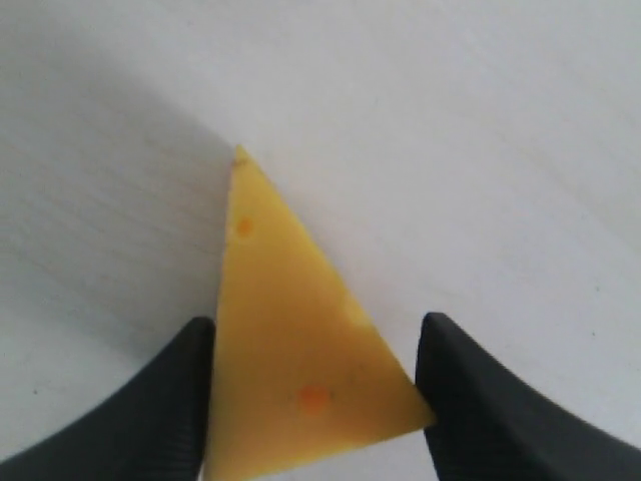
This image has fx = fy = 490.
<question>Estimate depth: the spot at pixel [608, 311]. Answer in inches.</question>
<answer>Around 6.1 inches.</answer>
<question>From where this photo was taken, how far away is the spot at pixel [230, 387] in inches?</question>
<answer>The camera is 3.8 inches from the spot at pixel [230, 387].</answer>
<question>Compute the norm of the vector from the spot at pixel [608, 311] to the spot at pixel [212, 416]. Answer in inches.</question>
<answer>My estimate is 4.9 inches.</answer>
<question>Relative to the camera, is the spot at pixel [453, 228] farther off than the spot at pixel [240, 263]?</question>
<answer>yes</answer>
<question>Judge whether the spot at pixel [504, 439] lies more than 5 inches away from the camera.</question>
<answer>no</answer>
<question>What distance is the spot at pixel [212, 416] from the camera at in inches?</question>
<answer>Estimated at 3.8 inches.</answer>
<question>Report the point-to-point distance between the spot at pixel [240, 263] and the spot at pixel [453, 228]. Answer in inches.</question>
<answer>About 2.7 inches apart.</answer>
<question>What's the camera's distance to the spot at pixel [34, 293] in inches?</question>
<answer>It's roughly 4.9 inches from the lens.</answer>
